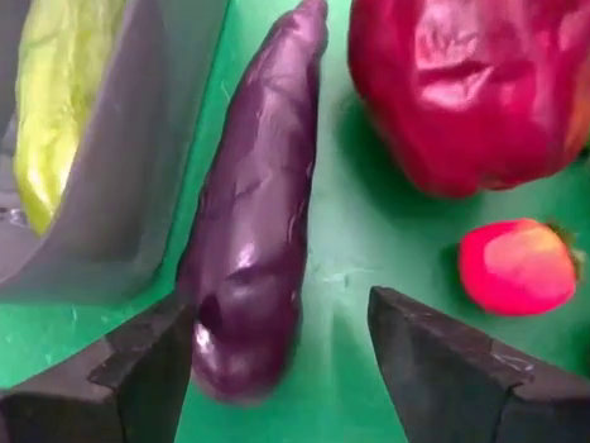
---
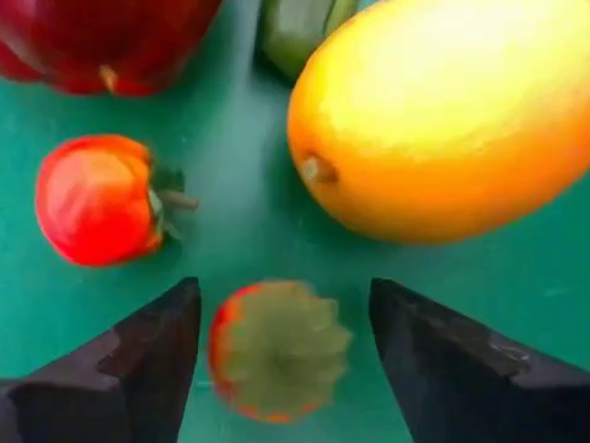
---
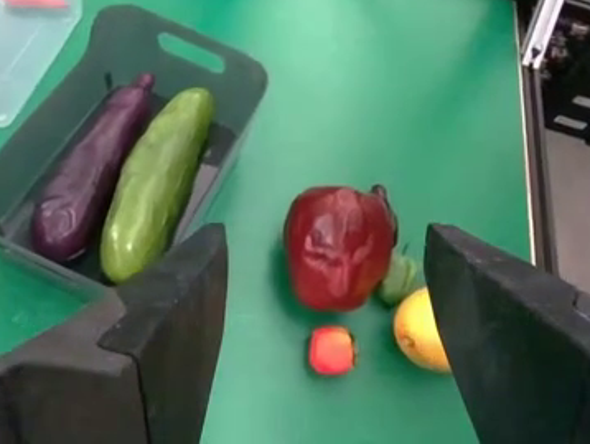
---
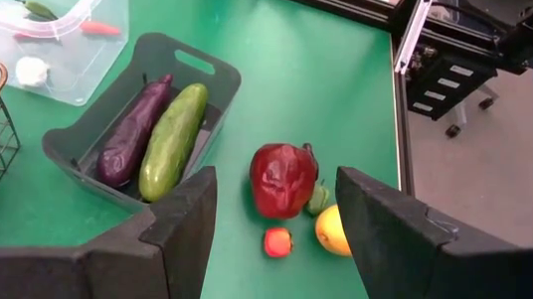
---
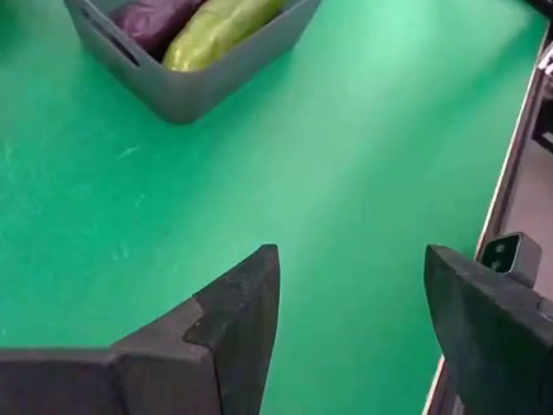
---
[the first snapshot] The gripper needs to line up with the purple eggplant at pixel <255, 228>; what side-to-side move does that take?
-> Left 0.3 in.
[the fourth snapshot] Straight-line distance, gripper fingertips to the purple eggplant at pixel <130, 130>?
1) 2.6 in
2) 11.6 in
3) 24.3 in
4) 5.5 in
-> 2) 11.6 in
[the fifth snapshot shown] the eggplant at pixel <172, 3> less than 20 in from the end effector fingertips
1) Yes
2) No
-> 1) Yes
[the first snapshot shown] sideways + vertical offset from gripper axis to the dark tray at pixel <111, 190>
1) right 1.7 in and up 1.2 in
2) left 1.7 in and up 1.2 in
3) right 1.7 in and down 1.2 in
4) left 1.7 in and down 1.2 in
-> 2) left 1.7 in and up 1.2 in
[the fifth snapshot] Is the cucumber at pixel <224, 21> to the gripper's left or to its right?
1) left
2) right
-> 1) left
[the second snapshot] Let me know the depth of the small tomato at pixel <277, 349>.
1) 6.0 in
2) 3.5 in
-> 2) 3.5 in
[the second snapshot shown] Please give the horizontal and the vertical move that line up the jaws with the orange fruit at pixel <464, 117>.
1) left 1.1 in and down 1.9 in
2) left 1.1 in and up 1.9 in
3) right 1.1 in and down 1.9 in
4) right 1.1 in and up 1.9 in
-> 4) right 1.1 in and up 1.9 in
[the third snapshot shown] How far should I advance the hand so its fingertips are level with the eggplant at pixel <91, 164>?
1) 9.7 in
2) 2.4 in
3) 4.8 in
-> 1) 9.7 in
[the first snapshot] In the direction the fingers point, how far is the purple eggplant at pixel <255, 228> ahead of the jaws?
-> 0.5 in.
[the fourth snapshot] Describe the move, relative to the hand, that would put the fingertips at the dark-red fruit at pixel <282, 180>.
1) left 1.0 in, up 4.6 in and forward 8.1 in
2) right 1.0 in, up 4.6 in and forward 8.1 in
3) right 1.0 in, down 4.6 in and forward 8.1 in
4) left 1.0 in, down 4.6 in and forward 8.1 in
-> 3) right 1.0 in, down 4.6 in and forward 8.1 in
